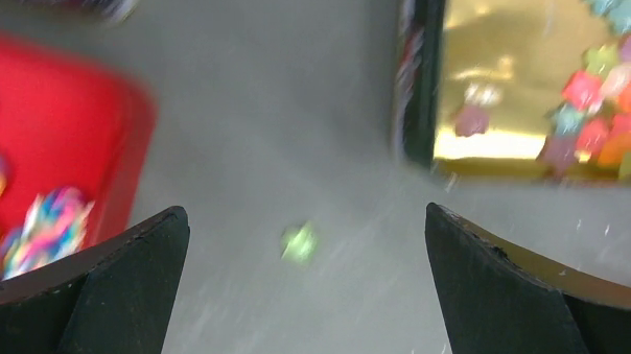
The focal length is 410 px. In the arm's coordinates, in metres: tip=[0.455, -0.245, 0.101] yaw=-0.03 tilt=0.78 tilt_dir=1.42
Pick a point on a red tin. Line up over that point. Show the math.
Red tin: pixel (46, 137)
Spot straight below the gripper: (290, 184)
Gap right in the image ~ -0.125 m
Gap up in the image ~ 0.027 m
Image right, in the arm's axes = (cos(yaw), sin(yaw)) = (cos(-0.03), sin(-0.03)) = (1.000, -0.030)
Image up, in the arm's axes = (-sin(yaw), cos(yaw)) = (0.030, 1.000)
Move = gap right * image right + gap up * image up = -0.125 * (1.000, -0.030) + 0.027 * (0.030, 1.000) = (-0.124, 0.031) m
New position = tip + move = (0.455, -0.245) + (-0.124, 0.031) = (0.331, -0.214) m
Distance to move = sqrt((-0.124)**2 + 0.031**2) = 0.128 m
Lined up before moving (within 0.02 m)? 0.128 >= 0.02, so no
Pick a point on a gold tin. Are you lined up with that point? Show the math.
Gold tin: pixel (506, 38)
Spot straight below the gripper: (290, 184)
Gap right in the image ~ 0.122 m
Gap up in the image ~ 0.082 m
Image right, in the arm's axes = (cos(yaw), sin(yaw)) = (cos(-0.03), sin(-0.03)) = (1.000, -0.030)
Image up, in the arm's axes = (-sin(yaw), cos(yaw)) = (0.030, 1.000)
Move = gap right * image right + gap up * image up = 0.122 * (1.000, -0.030) + 0.082 * (0.030, 1.000) = (0.124, 0.078) m
New position = tip + move = (0.455, -0.245) + (0.124, 0.078) = (0.579, -0.167) m
Distance to move = sqrt(0.124**2 + 0.078**2) = 0.146 m
Lined up (within 0.02 m)? 0.146 >= 0.02, so no
